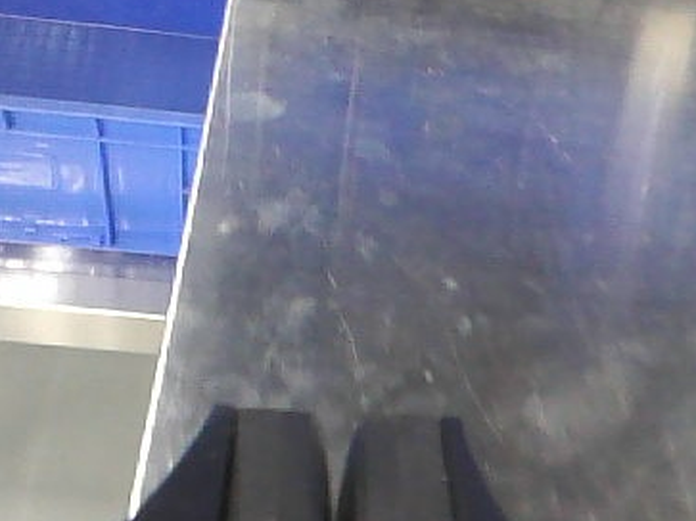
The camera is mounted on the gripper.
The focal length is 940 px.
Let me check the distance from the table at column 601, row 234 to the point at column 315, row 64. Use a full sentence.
The table at column 601, row 234 and the point at column 315, row 64 are 5.5 inches apart.
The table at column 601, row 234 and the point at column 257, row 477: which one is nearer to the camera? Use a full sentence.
Of the table at column 601, row 234 and the point at column 257, row 477, the one in front from the camera's view is the point at column 257, row 477.
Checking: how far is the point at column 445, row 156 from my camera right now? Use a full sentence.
The camera is separated from the point at column 445, row 156 by 14.9 inches.
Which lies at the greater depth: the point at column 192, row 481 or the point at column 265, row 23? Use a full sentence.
Between the point at column 192, row 481 and the point at column 265, row 23, the one lying at greater depth is the point at column 265, row 23.
